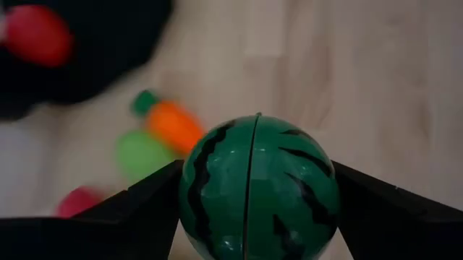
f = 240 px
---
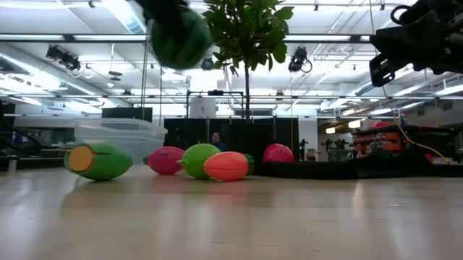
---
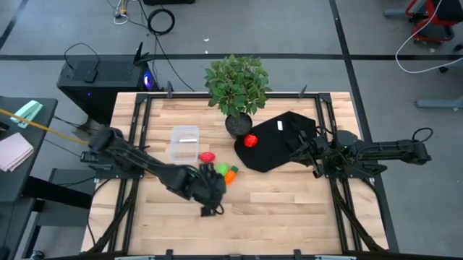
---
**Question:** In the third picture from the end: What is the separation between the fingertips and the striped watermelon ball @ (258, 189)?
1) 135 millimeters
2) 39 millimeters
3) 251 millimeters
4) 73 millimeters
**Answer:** 2) 39 millimeters

